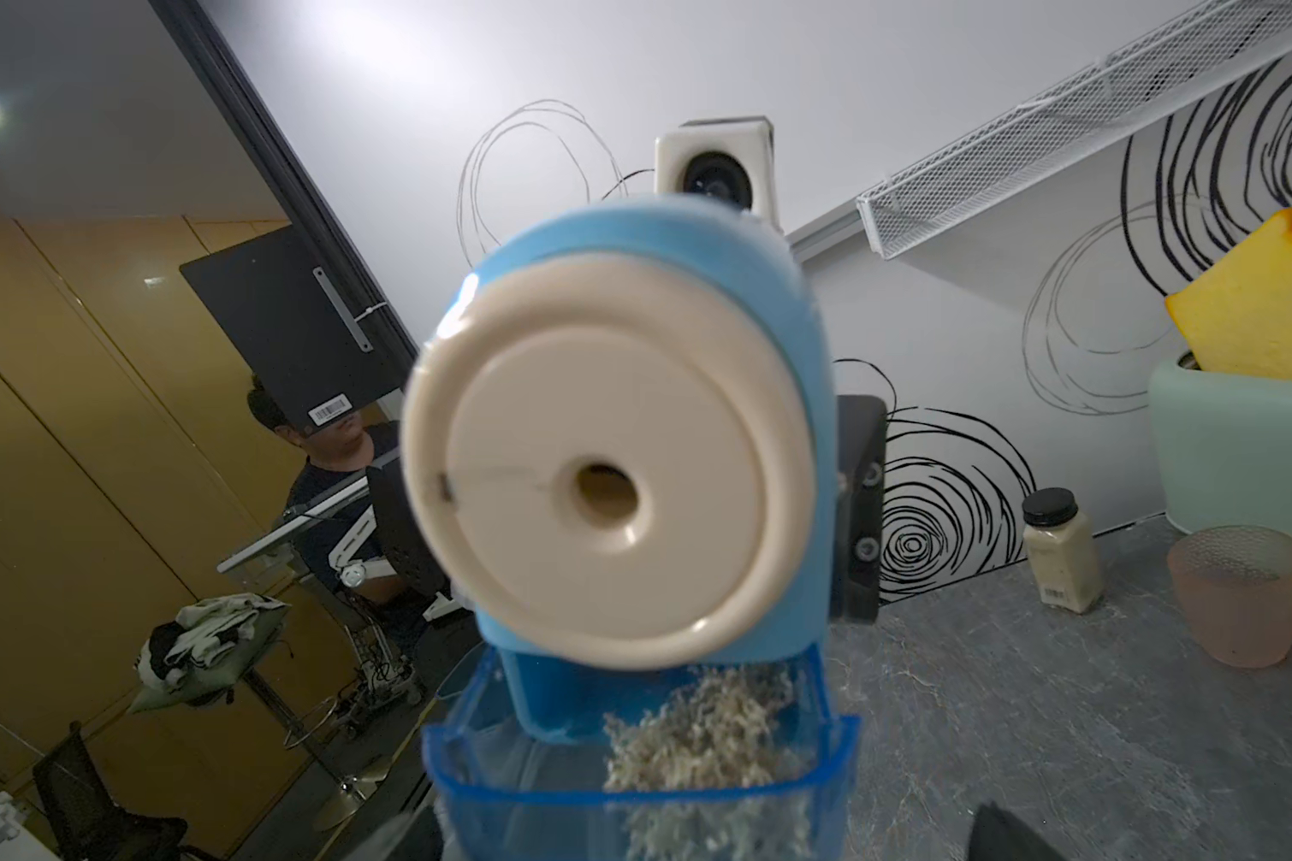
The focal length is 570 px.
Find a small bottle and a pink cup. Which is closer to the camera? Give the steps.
Small bottle: at (1060, 546), depth ≈ 50.9 cm
Pink cup: at (1237, 568), depth ≈ 41.6 cm
Compare the depths: 41.6 < 50.9
Closer to the camera: pink cup
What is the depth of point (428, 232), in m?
0.645
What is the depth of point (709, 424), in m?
0.061
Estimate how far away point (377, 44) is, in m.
0.578
